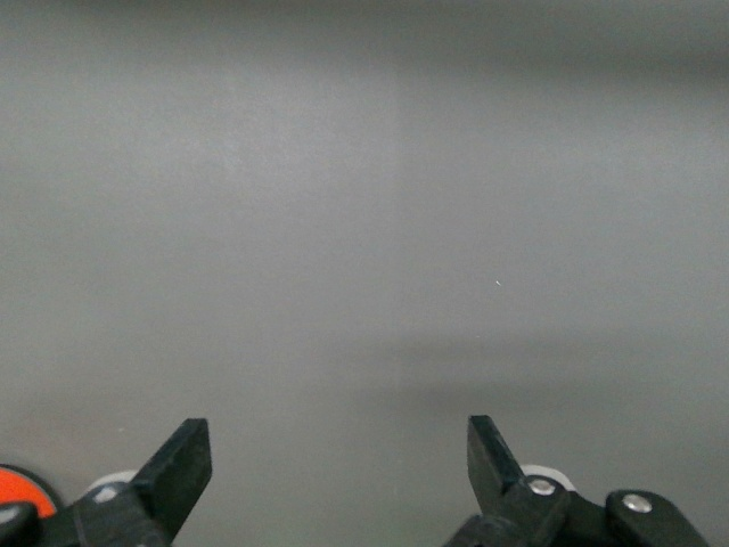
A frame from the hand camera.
<question>How far is the surface at (1,172) from where the picture was taken (mm)?</question>
<answer>551 millimeters.</answer>
<question>If I'm looking through this camera, how far away is the surface at (529,206) (mm)?</question>
<answer>581 millimeters.</answer>
<question>Estimate how far from the lens the surface at (686,218) is. Give it in mm.</question>
<answer>591 millimeters.</answer>
<question>So how far away from us is the surface at (44,108) in this picture (mm)?</question>
<answer>543 millimeters.</answer>
